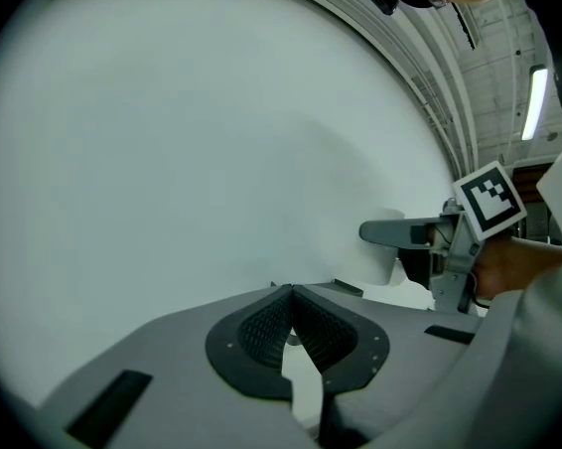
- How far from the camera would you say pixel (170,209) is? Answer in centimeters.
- 21.0 centimeters.
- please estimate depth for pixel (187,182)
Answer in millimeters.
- That's 219 millimeters.
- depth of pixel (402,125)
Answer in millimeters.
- Close to 492 millimeters.
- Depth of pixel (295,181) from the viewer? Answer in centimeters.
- Roughly 30.1 centimeters from the viewpoint.
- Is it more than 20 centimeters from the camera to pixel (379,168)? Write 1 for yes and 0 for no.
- 1
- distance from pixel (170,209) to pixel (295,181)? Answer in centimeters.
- I get 23.5 centimeters.
